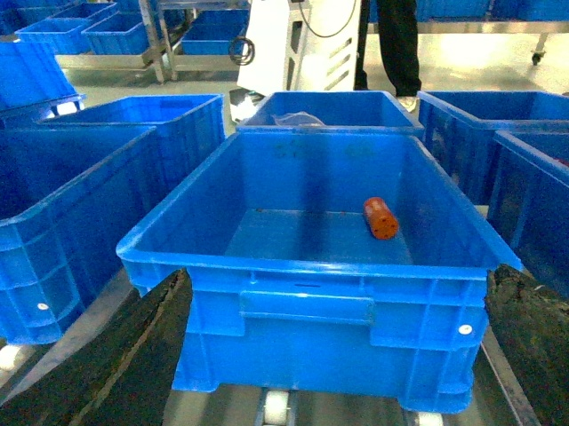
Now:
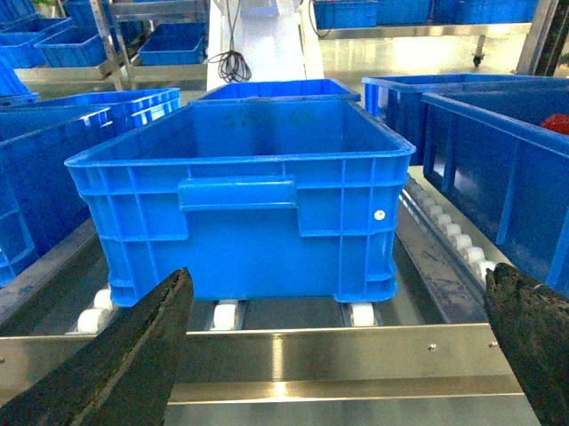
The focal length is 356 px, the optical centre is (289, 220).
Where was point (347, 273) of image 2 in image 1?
[417, 382]
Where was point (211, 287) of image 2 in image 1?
[261, 376]
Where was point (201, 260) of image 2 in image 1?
[256, 354]
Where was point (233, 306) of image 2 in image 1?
[285, 398]
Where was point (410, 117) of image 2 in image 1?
[477, 152]
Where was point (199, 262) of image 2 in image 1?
[254, 356]
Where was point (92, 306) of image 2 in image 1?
hidden
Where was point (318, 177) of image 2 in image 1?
[400, 291]
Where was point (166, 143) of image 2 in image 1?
[215, 184]
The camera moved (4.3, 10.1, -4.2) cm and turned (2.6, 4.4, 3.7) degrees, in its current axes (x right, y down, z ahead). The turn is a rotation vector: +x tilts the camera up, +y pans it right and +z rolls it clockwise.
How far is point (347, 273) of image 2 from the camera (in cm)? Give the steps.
Match in image 1: (417, 382)
Lens distortion: small
With the camera's turn undone = (417, 382) rotated by (-2.6, -4.4, -3.7) degrees = (400, 390)
Shift in y = 390 − 273 = 117 px
Pixels from centre = 390 − 220 = 170 px
Depth = (focal length × move down − pixels from centre × move ahead) ÷ shift = (356 × 10.1 − 170 × (-4.2)) ÷ 117 = (3595.6 − (-714)) ÷ 117 = 4309.6 ÷ 117 = 36.8 cm
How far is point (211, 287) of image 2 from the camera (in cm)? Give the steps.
Match in image 1: (261, 376)
Lens distortion: small
With the camera's turn undone = (261, 376) rotated by (-2.6, -4.4, -3.7) degrees = (243, 399)
Shift in y = 399 − 287 = 112 px
Pixels from centre = 399 − 220 = 179 px
Depth = (focal length × move down − pixels from centre × move ahead) ÷ shift = (356 × 10.1 − 179 × (-4.2)) ÷ 112 = (3595.6 − (-751.8)) ÷ 112 = 4347.4 ÷ 112 = 38.8 cm
